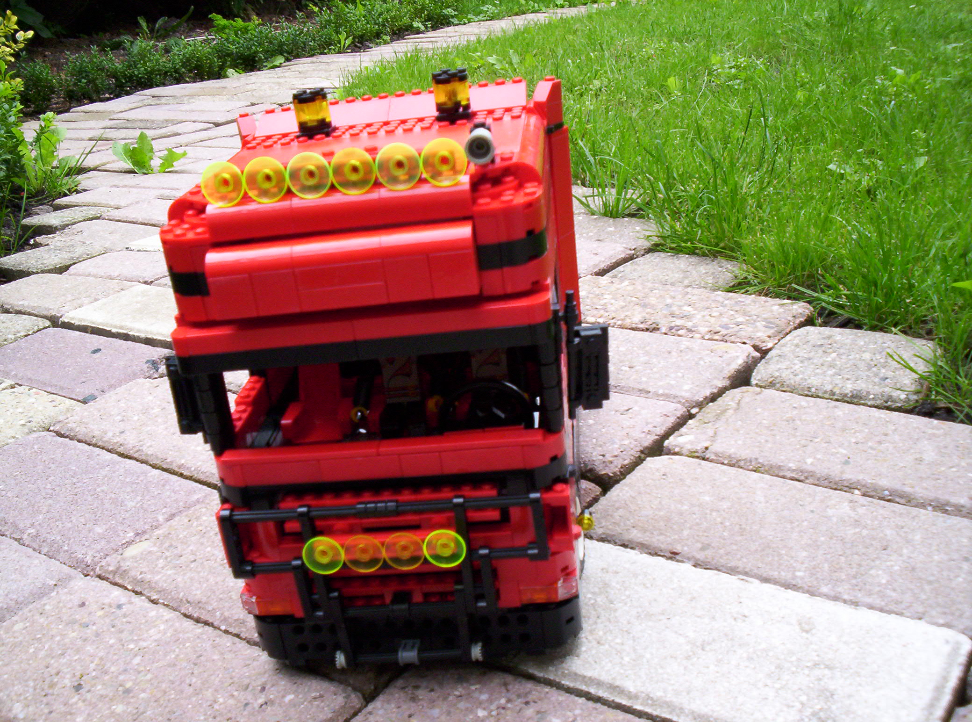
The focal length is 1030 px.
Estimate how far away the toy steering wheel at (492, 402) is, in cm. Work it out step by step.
Opposite edges: (439, 412), (534, 408)
True span ≈ 3.8 cm
Apparent span = √((534 - 439)² + (412 - 408)²) = 95 px
Distance = focal length × true span / apparent span = 1030 × 3.8 / 95 = 41.2 cm
